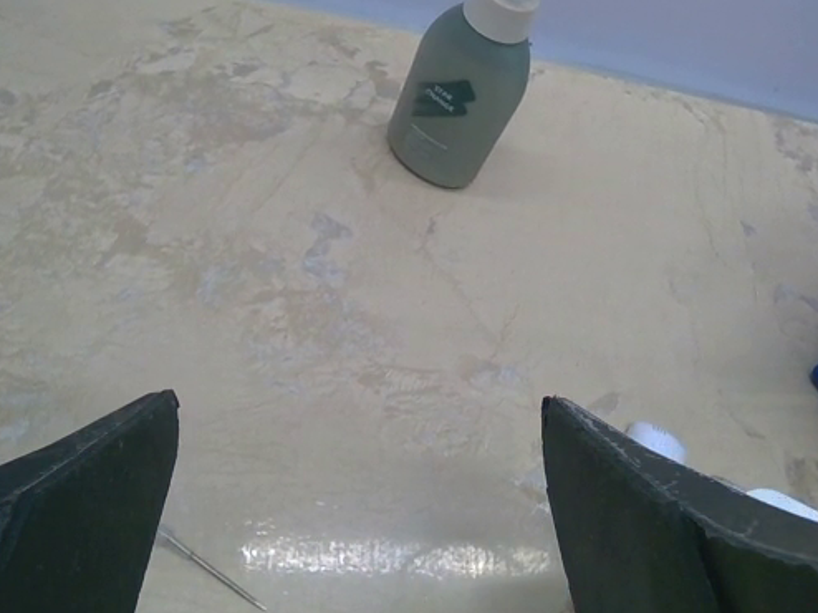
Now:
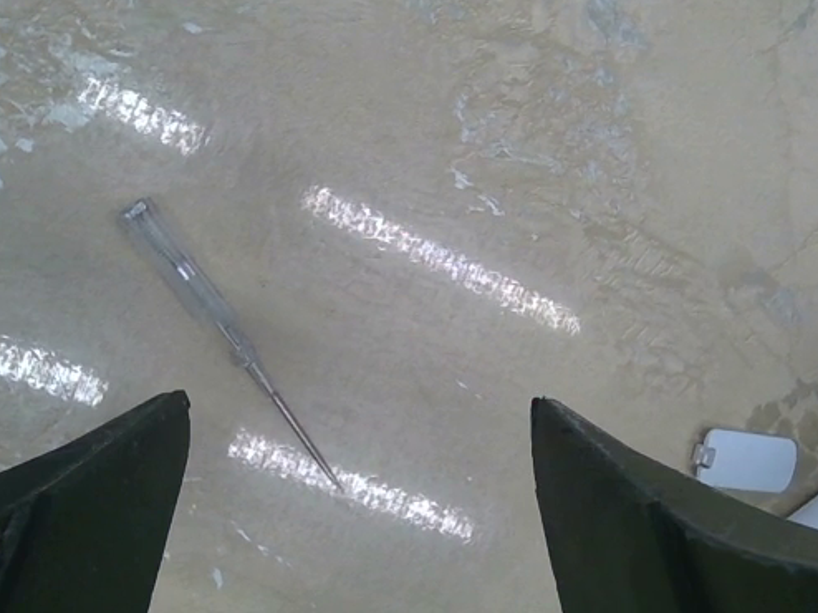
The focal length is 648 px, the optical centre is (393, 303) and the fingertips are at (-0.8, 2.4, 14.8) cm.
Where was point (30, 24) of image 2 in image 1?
out of view
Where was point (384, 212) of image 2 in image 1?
[226, 416]
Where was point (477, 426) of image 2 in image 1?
[344, 529]
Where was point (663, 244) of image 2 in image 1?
[412, 370]
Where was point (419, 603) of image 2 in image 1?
out of view
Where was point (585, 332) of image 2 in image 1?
[388, 440]
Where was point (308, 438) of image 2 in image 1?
[227, 578]
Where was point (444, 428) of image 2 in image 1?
[323, 539]
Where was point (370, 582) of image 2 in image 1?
out of view
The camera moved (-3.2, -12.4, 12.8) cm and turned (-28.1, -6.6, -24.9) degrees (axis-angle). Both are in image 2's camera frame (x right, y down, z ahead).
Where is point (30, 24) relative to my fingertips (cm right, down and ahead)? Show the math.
Same point in image 1: out of view, so can't triangulate
Depth ≈ 21.7 cm
Right of the camera ≈ -12.3 cm
Down from the camera ≈ -9.5 cm
Offset = (right, down, depth) - fingertips = (-12.3, -9.5, 21.7) - (-0.8, 2.4, 14.8) = (-11.5, -11.9, 6.9) cm
Between the fingers? no
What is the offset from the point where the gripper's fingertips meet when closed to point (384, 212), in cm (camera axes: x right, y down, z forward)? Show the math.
Same point in image 1: (226, 416)
Lens distortion: small
Corrected for the turn = (226, 416) rotated by (28.1, 6.6, 24.9) degrees = (333, 31)
Parallax in y = 31 - 212 = -181 px
Pixels from centre = 31 - 303 = -272 px
Depth = (focal length · move down - pixels from centre · move ahead) / parallax = (648 · (-12.4) - (-272) · 12.8) / (-181) = (-8035.2 - (-3481.6)) / (-181) = -4553.6 / (-181) = 25.2 cm
Right of the camera = (x - centre x) · depth / focal length = (384 - 393) · 25.2 / 648 = -0.3 cm
Down from the camera = (y - centre y) · depth / focal length = (212 - 303) · 25.2 / 648 = -3.5 cm
Offset = (right, down, depth) - fingertips = (-0.3, -3.5, 25.2) - (-0.8, 2.4, 14.8) = (0.5, -5.9, 10.4) cm
Between the fingers? no
